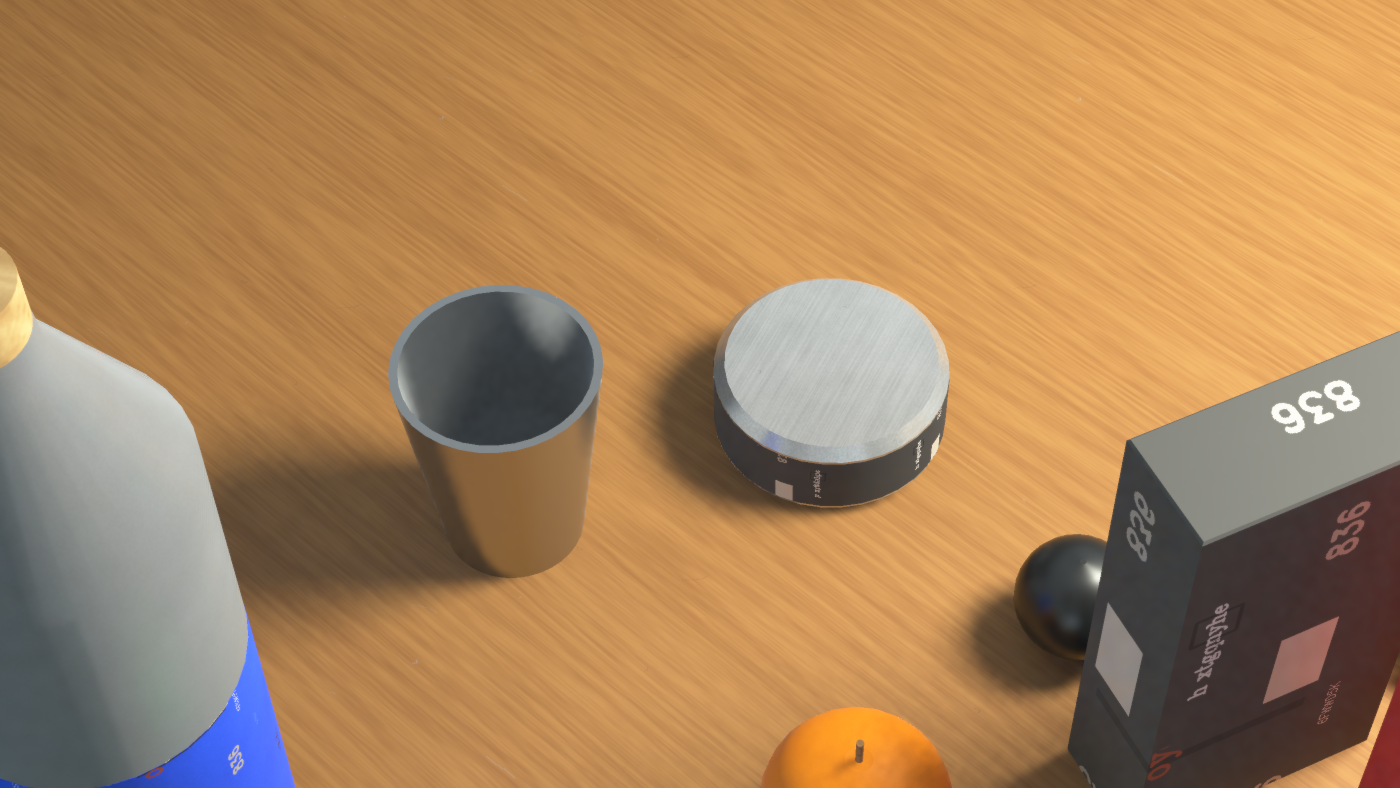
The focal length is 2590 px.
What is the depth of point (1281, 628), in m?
0.772
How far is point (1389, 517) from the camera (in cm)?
74.8
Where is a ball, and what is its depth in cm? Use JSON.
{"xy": [1060, 593], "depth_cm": 86.2}
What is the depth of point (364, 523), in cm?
93.1
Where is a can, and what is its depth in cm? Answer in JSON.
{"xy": [830, 392], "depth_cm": 92.0}
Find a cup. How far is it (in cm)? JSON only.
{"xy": [496, 396], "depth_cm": 91.6}
